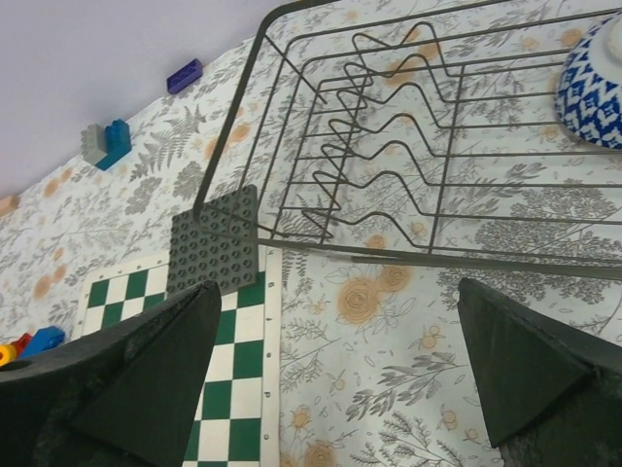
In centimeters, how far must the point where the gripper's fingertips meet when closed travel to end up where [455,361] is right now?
22.8

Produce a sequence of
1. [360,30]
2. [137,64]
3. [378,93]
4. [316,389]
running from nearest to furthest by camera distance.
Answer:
[316,389] < [378,93] < [360,30] < [137,64]

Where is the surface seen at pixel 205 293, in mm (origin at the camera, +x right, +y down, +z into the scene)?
(-33, 19, 136)

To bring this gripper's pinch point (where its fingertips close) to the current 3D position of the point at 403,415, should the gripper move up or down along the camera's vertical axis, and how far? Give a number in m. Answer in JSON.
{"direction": "down", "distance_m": 0.129}

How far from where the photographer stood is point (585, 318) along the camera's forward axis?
29.6cm

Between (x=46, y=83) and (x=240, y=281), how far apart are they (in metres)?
0.475

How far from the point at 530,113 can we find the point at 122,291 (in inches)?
20.64

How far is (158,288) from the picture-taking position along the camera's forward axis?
536mm

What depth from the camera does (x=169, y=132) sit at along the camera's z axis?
25.97 inches

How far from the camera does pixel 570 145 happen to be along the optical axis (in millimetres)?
348

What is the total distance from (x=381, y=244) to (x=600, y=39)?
9.38 inches

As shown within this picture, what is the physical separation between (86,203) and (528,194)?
0.651m

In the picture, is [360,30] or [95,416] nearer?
[95,416]

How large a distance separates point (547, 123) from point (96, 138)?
0.645 meters

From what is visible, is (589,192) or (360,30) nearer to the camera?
(589,192)

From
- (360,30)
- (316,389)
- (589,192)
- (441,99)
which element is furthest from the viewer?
(360,30)

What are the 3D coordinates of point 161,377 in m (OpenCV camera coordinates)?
(-0.036, 0.035, 0.104)

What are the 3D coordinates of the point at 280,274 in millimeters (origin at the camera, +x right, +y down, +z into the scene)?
(-32, 44, 450)

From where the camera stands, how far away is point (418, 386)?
0.338m

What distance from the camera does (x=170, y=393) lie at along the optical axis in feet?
0.358

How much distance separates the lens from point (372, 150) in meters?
0.452

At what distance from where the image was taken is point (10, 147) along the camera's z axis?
747 mm

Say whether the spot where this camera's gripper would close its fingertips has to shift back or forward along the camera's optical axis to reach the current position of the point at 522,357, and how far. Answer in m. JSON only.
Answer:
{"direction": "back", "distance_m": 0.056}

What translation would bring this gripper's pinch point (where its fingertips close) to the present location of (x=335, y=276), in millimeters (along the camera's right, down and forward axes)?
(15, 23, 268)

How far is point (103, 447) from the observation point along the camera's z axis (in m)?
0.080

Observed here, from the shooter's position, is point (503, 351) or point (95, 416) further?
point (503, 351)

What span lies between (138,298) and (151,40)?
0.381 meters
